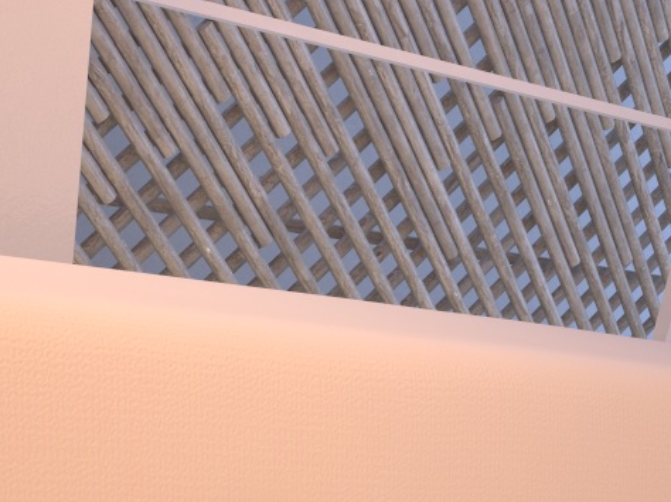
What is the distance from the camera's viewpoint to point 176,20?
249 centimetres

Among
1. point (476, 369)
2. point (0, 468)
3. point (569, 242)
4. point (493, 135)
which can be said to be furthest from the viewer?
point (569, 242)

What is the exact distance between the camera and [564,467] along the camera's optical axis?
1.33 feet

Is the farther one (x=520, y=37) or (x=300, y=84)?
(x=520, y=37)

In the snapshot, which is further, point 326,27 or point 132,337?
point 326,27

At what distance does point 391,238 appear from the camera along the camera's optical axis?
2851 mm

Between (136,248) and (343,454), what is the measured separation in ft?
7.33

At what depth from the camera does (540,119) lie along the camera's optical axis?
120 inches

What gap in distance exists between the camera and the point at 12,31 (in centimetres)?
68

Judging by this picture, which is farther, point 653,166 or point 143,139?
point 653,166

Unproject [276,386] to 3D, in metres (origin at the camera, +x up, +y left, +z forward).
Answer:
(-0.04, 0.02, 0.35)

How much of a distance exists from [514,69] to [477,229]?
0.36 metres

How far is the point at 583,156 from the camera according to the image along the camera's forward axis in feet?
10.4

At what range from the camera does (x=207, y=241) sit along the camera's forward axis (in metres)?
2.57

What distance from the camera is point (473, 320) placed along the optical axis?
499 millimetres

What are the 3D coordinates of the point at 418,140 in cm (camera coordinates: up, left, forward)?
(22, -18, 285)

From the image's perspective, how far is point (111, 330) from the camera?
0.34 m

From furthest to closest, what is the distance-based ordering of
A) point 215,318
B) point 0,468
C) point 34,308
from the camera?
1. point 215,318
2. point 34,308
3. point 0,468

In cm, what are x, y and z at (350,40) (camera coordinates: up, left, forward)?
(13, -1, 89)

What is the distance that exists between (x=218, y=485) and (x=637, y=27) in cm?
301

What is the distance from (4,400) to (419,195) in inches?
102

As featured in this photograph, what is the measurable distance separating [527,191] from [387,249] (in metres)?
0.40

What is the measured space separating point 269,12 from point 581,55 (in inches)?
34.7
